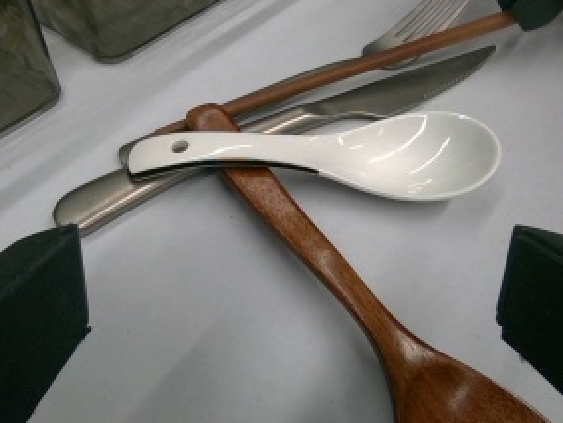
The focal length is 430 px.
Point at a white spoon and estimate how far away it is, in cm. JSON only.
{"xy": [419, 157], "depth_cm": 16.3}
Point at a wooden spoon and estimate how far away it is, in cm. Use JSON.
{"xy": [456, 412], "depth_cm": 10.5}
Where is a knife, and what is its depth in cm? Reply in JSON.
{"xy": [112, 195], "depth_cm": 15.4}
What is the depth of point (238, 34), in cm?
22.6
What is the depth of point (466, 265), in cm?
15.1
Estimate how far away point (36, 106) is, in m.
0.179
